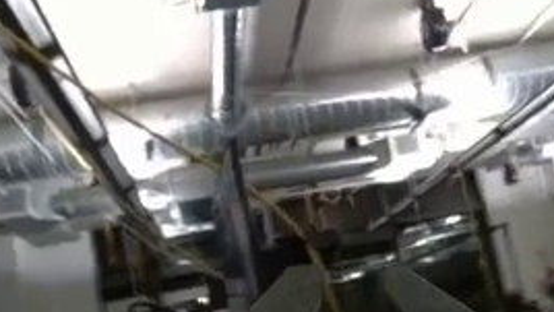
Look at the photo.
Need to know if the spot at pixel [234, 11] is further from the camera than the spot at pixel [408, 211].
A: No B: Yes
A: No
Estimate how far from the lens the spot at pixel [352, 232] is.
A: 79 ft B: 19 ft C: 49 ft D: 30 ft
B: 19 ft
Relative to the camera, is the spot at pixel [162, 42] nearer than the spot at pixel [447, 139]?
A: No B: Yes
B: Yes
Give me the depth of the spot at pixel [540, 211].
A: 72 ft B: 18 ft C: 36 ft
B: 18 ft
